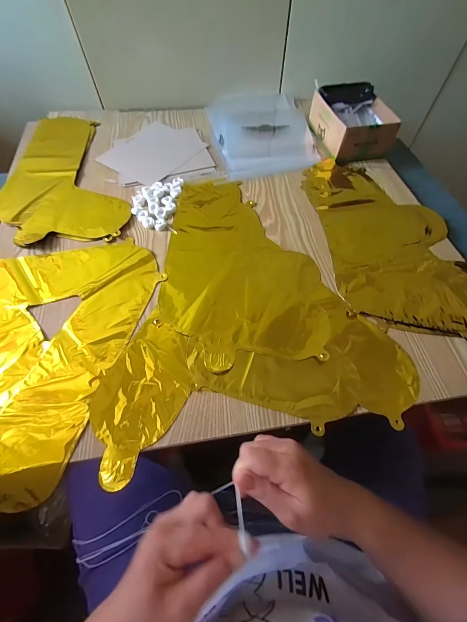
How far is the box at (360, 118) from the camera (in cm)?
61.5
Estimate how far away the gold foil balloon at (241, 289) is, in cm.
45.9
